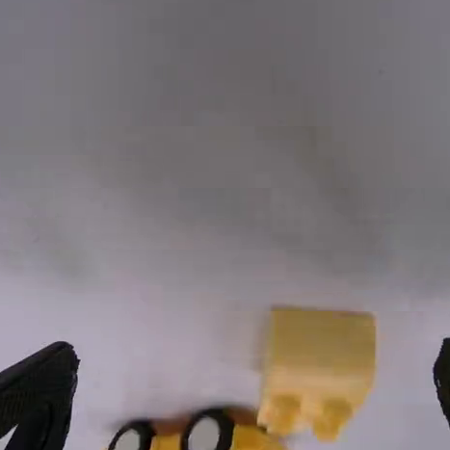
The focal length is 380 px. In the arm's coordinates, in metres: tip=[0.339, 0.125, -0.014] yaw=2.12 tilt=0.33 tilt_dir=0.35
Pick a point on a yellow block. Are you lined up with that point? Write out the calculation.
Yellow block: at (320, 364)
Where the gripper would land: (264, 281)
Gap right in the picture ≈ 0.017 m
Gap up in the picture ≈ -0.018 m
Picture right, in the arm's axes = (cos(yaw), sin(yaw)) = (cos(2.12), sin(2.12)) = (-0.522, 0.853)
Picture up, in the arm's axes = (-sin(yaw), cos(yaw)) = (-0.853, -0.522)
Move = gap right * picture right + gap up * picture up = 0.017 * (-0.522, 0.853) + (-0.018) * (-0.853, -0.522) = (0.006, 0.024) m
New position = tip + move = (0.339, 0.125) + (0.006, 0.024) = (0.345, 0.149) m
Distance to move = sqrt(0.006^2 + 0.024^2) = 0.025 m
Lined up (within 0.02 m)? 0.025 >= 0.02, so no
